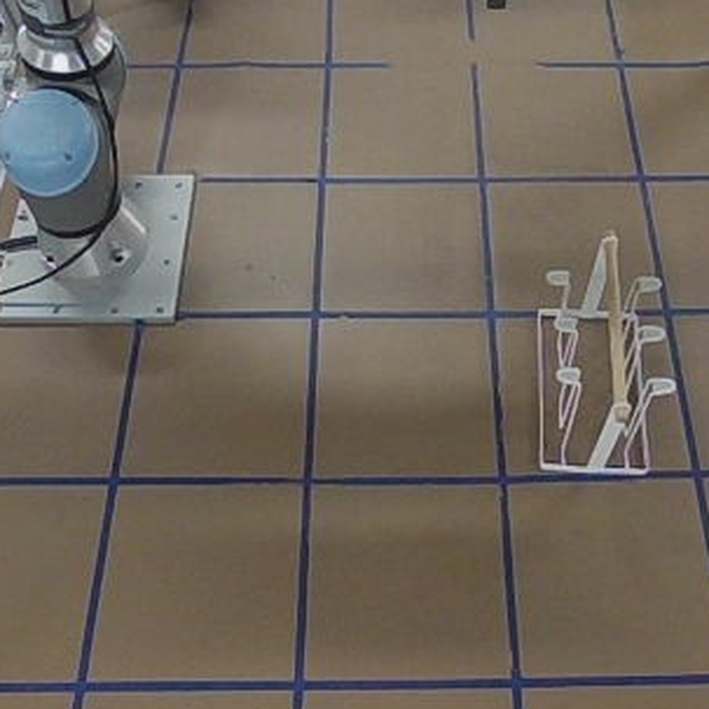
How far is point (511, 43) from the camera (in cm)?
144.0
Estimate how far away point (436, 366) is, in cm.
114.3
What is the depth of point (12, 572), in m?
1.01
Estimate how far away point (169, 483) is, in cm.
106.2
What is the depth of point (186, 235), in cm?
124.1
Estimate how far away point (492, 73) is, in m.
1.41
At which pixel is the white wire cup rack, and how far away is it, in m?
(595, 394), 1.114 m
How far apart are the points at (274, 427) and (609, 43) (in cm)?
86.7
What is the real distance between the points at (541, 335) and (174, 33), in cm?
82.5
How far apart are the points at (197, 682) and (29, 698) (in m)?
0.18
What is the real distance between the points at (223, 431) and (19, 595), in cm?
29.7
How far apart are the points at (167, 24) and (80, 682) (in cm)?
105.8
